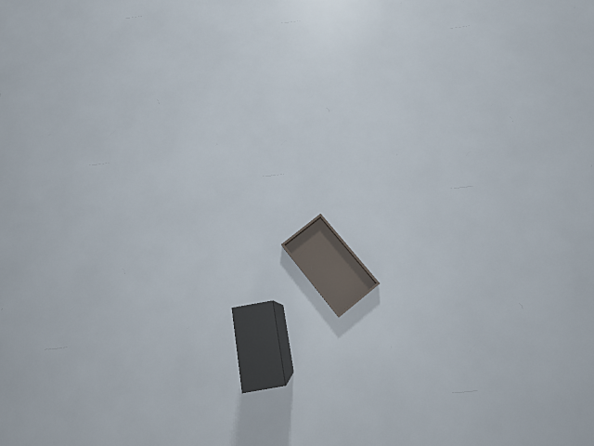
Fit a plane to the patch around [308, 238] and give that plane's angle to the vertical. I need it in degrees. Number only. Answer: 90
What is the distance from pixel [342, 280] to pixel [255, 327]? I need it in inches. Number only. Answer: 5.2
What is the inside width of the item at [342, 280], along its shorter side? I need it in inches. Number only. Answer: 2.0
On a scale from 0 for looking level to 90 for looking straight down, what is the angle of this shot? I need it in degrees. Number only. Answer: 75
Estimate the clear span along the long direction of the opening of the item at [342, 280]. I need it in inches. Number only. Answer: 3.8
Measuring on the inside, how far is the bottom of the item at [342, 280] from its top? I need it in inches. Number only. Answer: 0.3
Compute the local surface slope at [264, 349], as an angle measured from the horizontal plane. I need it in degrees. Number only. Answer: 0
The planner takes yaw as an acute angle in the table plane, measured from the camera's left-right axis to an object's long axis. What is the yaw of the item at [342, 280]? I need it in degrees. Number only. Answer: 52
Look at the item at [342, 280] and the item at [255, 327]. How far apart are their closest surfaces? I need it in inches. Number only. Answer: 1.5
